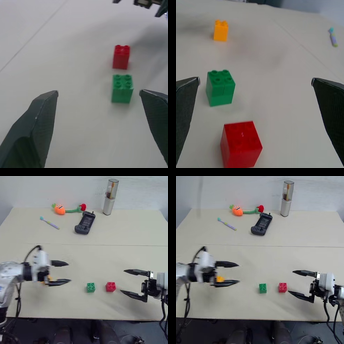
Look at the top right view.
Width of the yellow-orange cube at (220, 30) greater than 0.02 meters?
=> yes
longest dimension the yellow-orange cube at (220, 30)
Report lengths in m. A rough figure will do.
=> 0.05
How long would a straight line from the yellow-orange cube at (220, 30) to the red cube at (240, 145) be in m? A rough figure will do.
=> 0.27
